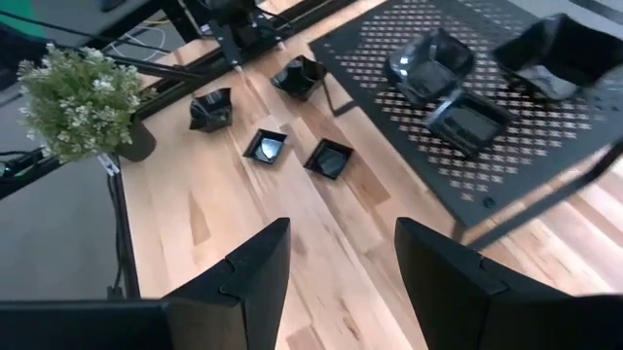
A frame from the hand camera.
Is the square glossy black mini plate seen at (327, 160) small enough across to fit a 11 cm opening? Yes
